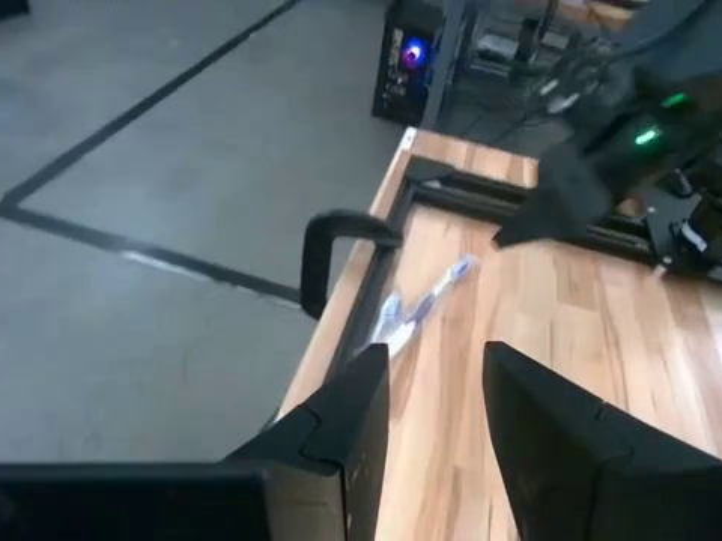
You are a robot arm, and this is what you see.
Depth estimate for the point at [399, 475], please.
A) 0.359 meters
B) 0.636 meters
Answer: A) 0.359 meters
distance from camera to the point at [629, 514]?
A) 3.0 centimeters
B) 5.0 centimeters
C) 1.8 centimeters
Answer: B) 5.0 centimeters
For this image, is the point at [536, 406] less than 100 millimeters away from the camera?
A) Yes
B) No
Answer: A) Yes
